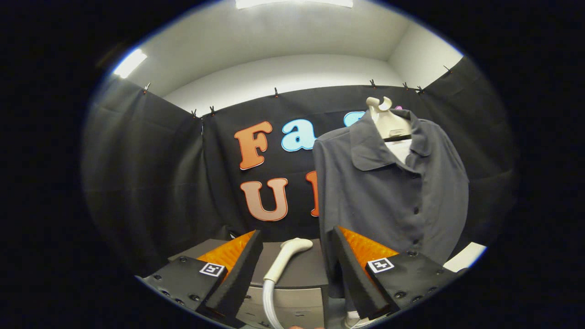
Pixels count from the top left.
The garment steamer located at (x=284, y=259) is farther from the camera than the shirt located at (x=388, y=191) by 7.5 centimeters.
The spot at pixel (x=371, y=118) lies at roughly 31.9 centimeters from the camera.
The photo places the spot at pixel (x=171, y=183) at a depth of 69.4 centimeters.
